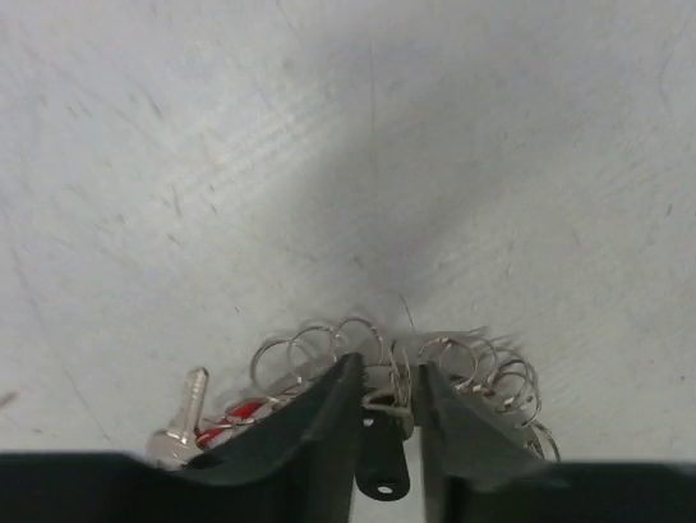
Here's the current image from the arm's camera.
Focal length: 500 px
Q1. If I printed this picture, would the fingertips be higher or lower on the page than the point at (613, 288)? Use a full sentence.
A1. In the picture, the fingertips appear lower than the point at (613, 288).

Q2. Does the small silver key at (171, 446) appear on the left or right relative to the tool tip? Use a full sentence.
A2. To reach the small silver key at (171, 446), the hand has to go left.

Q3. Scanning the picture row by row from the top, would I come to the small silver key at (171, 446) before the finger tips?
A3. No.

